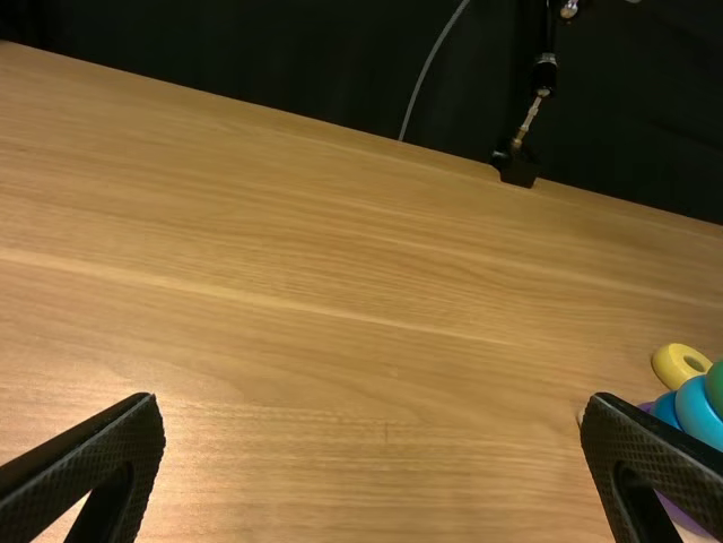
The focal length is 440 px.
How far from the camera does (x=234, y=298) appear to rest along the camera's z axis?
0.301m

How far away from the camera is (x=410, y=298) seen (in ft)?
1.155

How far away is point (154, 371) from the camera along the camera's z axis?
243mm

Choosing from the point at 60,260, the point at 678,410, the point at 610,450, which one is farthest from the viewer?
the point at 60,260

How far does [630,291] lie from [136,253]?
0.463 meters

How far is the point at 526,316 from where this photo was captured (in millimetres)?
375

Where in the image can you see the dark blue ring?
(663, 410)

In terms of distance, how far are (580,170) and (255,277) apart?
63.0cm

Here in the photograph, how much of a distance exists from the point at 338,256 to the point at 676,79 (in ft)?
2.062

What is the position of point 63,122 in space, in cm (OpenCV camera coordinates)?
(-28.4, -13.8, 41.2)

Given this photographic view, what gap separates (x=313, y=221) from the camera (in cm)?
39.8

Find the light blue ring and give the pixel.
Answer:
(699, 416)

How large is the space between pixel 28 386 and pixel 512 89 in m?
0.643

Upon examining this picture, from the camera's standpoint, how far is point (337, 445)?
23.9cm

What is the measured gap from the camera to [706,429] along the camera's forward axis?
218 millimetres

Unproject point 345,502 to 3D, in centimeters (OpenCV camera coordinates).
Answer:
(-1.0, 11.5, 21.6)

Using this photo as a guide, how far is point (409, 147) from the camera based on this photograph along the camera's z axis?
598 millimetres

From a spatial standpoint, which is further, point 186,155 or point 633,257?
point 633,257

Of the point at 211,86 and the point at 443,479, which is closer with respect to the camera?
the point at 443,479
